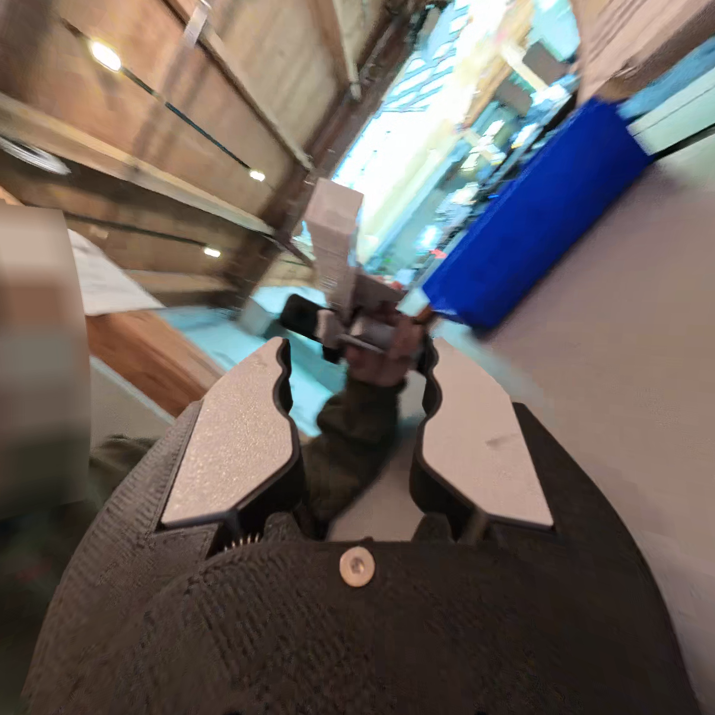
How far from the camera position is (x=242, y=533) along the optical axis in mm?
65

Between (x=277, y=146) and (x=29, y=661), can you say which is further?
(x=277, y=146)

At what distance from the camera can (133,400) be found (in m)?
2.609

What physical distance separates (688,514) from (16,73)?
3.343 metres

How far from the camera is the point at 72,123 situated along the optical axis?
2239mm

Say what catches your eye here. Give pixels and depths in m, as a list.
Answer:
- long white bar (333, 232): 0.124 m
- blue bin (542, 240): 0.369 m
- dark green sleeve (356, 437): 0.390 m

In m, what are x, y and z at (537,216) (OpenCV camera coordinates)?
(0.217, -0.169, 0.361)

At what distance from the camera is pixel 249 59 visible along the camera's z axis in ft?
10.018

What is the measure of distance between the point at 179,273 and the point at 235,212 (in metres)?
1.305

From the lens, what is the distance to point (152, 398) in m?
0.965

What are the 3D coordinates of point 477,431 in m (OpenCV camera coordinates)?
(0.032, 0.020, 0.080)

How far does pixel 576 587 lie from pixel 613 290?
270mm

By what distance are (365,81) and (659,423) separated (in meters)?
6.147

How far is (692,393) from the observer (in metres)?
0.137

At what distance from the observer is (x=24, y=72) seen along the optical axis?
1870 mm

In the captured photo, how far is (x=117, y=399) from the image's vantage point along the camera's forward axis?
2.628 metres

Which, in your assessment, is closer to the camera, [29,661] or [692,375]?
[692,375]

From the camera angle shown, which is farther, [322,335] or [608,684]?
[322,335]
